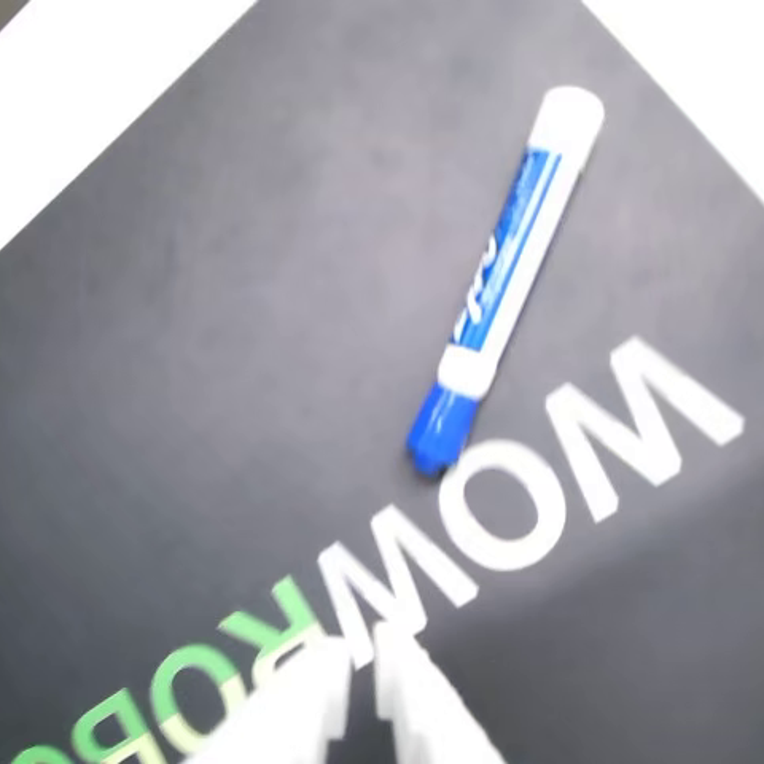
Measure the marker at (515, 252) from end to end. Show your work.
Real span ≈ 12.4 cm
Opposite edges: (426, 475), (581, 89)
Apparent span = √((581 − 426)² + (475 − 89)²) = 416 px
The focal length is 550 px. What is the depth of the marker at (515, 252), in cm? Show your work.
Distance from the camera = focal length × real span / apparent span = 550 × 12.4 / 416 = 16.4 cm
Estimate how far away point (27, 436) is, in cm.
22.7
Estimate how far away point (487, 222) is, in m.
0.182
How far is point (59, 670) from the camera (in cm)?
22.3
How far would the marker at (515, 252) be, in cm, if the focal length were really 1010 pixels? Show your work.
Distance from the camera = focal length × real span / apparent span = 1010 × 12.4 / 416 = 30.1 cm
